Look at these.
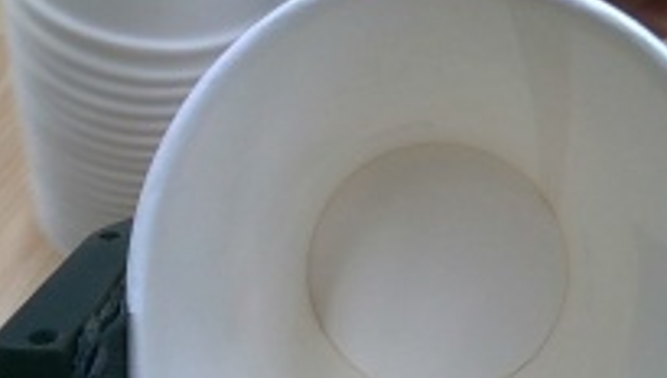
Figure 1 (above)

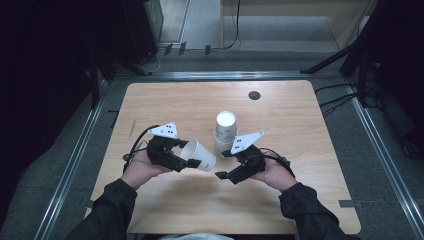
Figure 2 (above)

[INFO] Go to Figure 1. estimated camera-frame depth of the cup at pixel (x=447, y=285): 11.6 centimeters
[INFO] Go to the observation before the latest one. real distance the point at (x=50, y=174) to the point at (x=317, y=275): 12.1 centimeters
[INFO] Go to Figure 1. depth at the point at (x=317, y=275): 12.0 centimeters
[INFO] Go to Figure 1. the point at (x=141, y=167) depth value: 19.4 centimeters
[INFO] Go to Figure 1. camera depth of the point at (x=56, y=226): 22.8 centimeters
